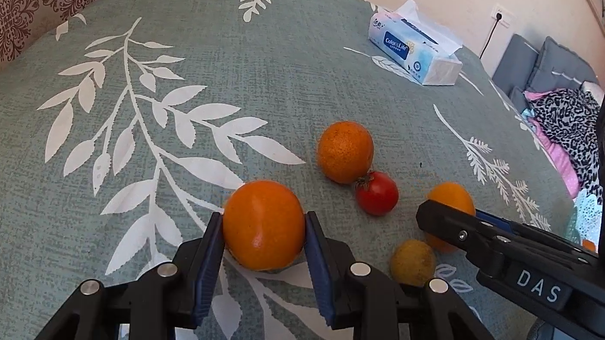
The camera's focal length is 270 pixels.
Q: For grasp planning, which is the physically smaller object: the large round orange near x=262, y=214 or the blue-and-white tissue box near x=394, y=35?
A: the large round orange
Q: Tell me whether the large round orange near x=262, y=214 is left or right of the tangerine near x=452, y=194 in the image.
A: left
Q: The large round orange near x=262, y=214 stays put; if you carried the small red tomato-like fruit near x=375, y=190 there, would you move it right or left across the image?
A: left
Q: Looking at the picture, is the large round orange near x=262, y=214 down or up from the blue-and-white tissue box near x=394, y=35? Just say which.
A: down
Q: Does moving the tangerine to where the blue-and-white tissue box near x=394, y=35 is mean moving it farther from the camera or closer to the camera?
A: farther
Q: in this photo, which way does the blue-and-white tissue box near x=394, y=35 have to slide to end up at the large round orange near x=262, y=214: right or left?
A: left
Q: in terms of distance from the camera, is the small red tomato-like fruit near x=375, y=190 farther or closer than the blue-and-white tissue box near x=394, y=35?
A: closer
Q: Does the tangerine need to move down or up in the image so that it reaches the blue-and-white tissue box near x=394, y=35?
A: up
